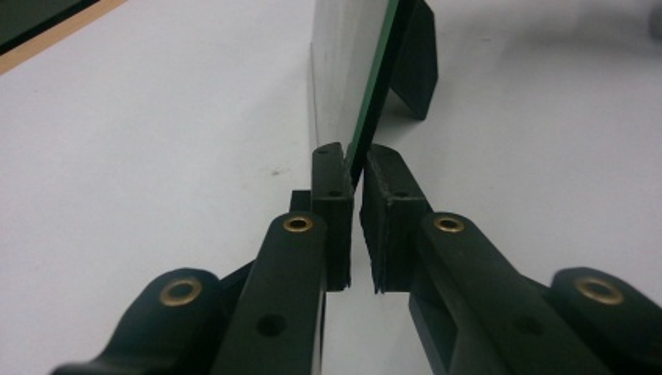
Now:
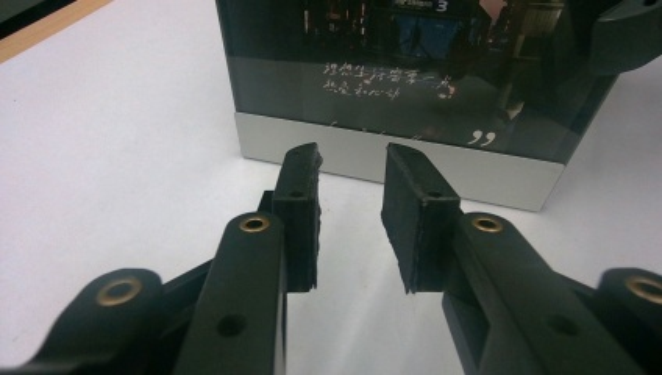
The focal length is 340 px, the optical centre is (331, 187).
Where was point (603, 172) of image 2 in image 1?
[527, 134]
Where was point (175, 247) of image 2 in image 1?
[162, 200]
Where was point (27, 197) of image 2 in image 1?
[45, 165]
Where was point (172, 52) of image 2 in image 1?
[168, 47]
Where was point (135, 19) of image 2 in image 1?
[138, 20]
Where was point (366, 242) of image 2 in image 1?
hidden
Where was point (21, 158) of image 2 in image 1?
[41, 136]
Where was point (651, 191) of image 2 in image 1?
[564, 148]
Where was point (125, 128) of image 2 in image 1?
[126, 110]
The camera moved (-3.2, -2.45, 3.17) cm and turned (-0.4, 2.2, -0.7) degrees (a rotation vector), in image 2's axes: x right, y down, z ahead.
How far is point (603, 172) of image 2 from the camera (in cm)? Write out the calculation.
Match in image 1: (527, 134)
Lens distortion: small
With the camera's turn undone = (527, 134) rotated by (0.4, -2.2, 0.7) degrees = (511, 135)
Parallax in x = 511 - 603 = -92 px
Pixels from centre = 511 - 331 = 180 px
Depth = (focal length * move right - pixels from centre * move ahead) / parallax = (340 * (-3.2) - 180 * 3.17) / (-92) = (-1088 - 570.6) / (-92) = -1658.6 / (-92) = 18.0 cm
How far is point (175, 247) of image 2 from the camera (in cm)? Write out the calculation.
Match in image 1: (162, 200)
Lens distortion: small
With the camera's turn undone = (162, 200) rotated by (0.4, -2.2, 0.7) degrees = (145, 196)
Parallax in y = 196 - 247 = -51 px
Pixels from centre = 196 - 187 = 9 px
Depth = (focal length * move down - pixels from centre * move ahead) / parallax = (340 * (-2.45) - 9 * 3.17) / (-51) = (-833 - 28.53) / (-51) = -861.53 / (-51) = 16.9 cm
